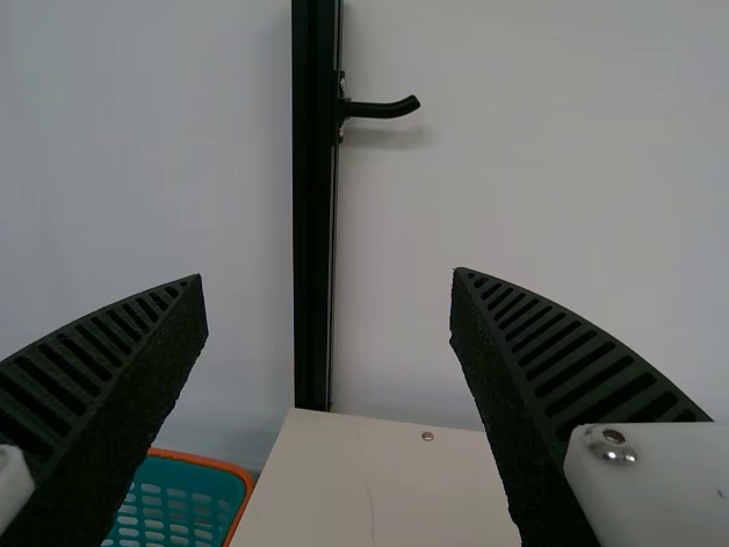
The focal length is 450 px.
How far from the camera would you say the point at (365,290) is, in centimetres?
55.6 centimetres

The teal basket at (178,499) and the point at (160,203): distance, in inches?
14.2 inches

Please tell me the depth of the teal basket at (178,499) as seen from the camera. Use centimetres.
55.2 centimetres

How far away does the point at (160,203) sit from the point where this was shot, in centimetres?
53.7 centimetres

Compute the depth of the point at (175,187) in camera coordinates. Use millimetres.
527 millimetres

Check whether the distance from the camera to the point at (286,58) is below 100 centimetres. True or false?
True

